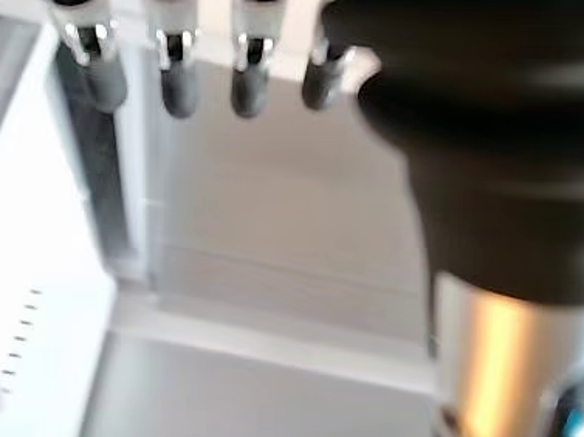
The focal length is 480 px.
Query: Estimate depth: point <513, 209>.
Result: That's 7.2 cm.
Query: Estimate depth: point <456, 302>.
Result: That's 8.9 cm.
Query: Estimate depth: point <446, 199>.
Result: That's 7.7 cm.
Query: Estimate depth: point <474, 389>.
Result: That's 10.1 cm.
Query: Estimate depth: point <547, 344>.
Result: That's 8.6 cm.
